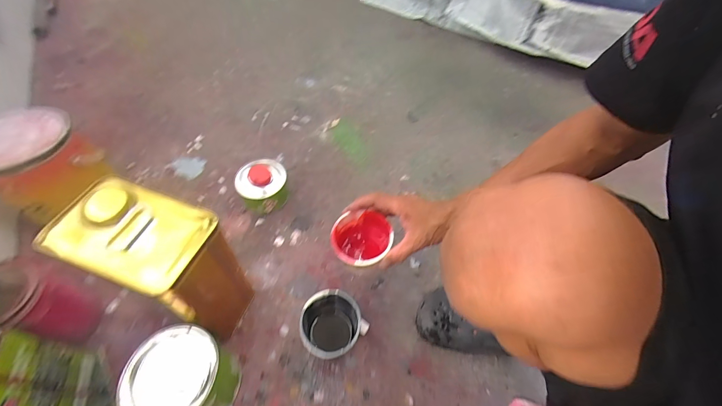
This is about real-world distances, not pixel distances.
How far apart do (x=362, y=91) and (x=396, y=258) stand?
63.0 cm

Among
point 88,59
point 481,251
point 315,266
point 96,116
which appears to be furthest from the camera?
point 88,59

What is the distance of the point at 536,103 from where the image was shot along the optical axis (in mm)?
979

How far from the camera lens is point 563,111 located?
954 mm

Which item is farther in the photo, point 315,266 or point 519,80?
point 519,80

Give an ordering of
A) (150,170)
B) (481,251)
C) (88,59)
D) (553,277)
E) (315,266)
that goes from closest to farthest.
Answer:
1. (553,277)
2. (481,251)
3. (315,266)
4. (150,170)
5. (88,59)

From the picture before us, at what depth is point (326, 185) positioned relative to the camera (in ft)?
2.431

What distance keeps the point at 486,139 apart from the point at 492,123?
0.239 ft

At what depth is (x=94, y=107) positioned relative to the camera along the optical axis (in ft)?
2.913

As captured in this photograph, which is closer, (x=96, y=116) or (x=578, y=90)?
(x=96, y=116)

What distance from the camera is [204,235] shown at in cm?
36.6

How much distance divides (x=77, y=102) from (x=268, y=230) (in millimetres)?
733

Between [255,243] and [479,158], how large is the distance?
22.98 inches

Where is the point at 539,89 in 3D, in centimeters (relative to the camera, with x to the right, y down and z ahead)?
(57.8, -37.0, 102.2)

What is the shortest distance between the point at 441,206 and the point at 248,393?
41.8cm

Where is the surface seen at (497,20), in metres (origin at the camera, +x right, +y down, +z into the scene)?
(0.450, -0.602, 1.036)

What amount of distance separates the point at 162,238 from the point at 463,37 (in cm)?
117.9

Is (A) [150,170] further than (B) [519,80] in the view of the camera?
No

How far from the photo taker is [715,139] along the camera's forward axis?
0.686ft

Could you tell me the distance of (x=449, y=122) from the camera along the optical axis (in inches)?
34.87

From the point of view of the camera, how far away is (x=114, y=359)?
20.26 inches

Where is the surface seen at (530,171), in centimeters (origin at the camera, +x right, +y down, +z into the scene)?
(23.1, -4.3, 42.8)

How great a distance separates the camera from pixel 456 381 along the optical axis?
0.517 metres
